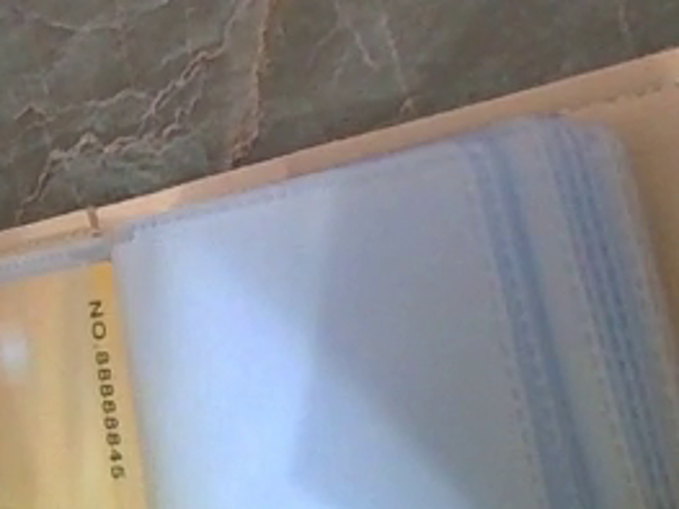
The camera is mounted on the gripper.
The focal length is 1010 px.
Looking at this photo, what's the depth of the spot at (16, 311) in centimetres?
15.6 cm
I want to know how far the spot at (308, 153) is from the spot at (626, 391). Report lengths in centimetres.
5.1 cm
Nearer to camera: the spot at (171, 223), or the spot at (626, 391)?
The spot at (626, 391)
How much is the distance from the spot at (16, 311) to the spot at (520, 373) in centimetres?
8.9 cm
